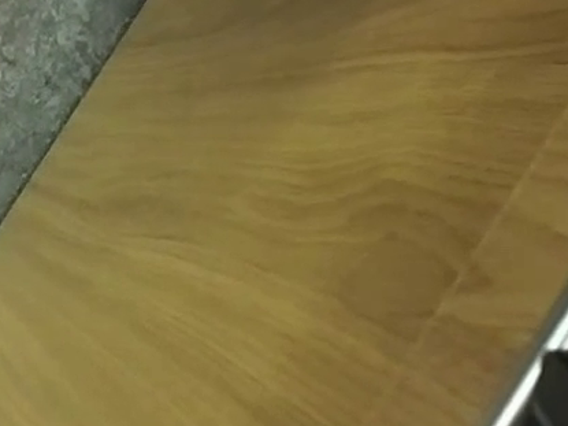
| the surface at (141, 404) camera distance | 16.1 in |
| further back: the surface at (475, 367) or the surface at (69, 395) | the surface at (69, 395) |
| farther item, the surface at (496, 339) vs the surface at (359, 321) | the surface at (359, 321) |
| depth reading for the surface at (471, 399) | 9.0 in |
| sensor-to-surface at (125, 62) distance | 30.0 in |
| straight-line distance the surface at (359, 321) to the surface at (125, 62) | 19.0 in |
